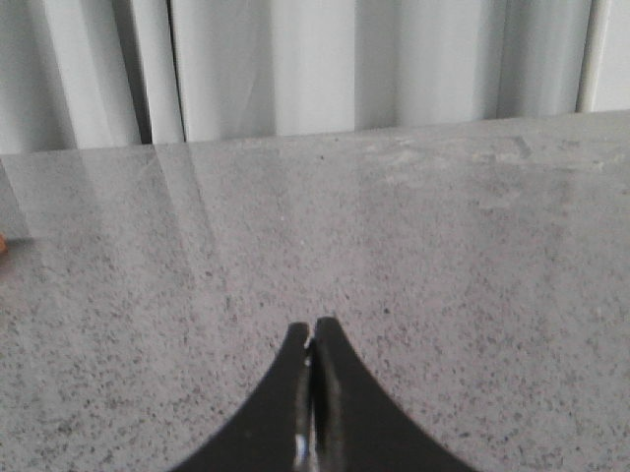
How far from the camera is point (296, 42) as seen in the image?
2.007ft

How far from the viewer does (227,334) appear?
0.888ft

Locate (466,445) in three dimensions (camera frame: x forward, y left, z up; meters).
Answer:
(0.195, -0.062, -0.088)

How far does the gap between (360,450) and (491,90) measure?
65.9 cm

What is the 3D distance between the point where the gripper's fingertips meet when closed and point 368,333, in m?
0.151

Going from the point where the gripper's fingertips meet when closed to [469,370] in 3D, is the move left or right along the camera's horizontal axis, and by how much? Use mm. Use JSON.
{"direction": "right", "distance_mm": 72}

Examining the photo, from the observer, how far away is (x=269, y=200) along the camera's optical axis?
44.9cm

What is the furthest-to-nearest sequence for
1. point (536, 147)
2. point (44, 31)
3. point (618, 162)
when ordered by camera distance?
point (44, 31), point (536, 147), point (618, 162)

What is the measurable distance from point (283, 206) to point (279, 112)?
259mm

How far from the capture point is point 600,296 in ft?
0.914

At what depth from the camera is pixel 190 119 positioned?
0.644 meters

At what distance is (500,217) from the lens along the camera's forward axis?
1.253 ft

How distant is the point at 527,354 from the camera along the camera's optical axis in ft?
0.787

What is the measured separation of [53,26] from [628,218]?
0.647m

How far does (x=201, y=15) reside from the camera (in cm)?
59.1

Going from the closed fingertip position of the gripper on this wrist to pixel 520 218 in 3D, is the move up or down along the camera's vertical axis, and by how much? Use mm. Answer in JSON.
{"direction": "up", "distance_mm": 36}

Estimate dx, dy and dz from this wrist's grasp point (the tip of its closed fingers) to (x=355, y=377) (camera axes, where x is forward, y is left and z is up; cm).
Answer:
(-3.1, -0.5, 0.5)

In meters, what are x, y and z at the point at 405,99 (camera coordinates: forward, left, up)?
(0.648, -0.124, 0.166)

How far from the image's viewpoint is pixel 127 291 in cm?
31.9

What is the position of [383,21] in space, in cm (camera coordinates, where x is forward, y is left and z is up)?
(60.2, -8.8, 25.2)

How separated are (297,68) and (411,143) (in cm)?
17.8

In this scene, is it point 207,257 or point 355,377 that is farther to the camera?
point 207,257

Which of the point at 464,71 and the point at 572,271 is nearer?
the point at 572,271

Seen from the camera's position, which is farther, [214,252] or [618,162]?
[618,162]

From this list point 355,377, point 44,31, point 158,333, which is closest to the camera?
point 355,377

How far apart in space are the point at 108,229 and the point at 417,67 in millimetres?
430

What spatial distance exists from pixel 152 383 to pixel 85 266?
15.1 centimetres
